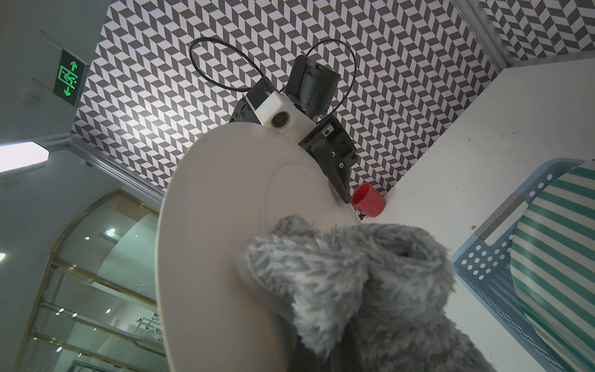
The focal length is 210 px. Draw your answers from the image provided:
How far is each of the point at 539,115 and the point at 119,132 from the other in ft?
3.595

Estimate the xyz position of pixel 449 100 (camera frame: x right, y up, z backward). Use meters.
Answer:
(0.445, 0.270, -0.654)

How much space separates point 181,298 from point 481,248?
0.414 m

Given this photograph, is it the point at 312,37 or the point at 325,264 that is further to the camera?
the point at 312,37

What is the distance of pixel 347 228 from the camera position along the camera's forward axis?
8.7cm

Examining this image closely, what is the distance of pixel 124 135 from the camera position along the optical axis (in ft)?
2.164

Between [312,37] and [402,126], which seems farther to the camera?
[402,126]

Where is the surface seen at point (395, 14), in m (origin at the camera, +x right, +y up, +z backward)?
(0.233, 0.441, -0.552)

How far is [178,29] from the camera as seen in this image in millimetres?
546

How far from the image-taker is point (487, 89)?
0.590 meters

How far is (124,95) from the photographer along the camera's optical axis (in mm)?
609

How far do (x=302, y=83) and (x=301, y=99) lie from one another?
0.019m

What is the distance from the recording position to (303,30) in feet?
1.846

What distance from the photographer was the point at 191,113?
63.3 centimetres

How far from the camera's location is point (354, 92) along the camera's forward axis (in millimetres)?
642

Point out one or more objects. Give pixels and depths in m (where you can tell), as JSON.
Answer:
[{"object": "red cup", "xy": [368, 201], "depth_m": 0.659}, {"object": "fluffy grey cloth", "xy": [354, 273]}]

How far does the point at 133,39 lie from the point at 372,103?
0.687 m

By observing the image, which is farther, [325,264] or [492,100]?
[492,100]
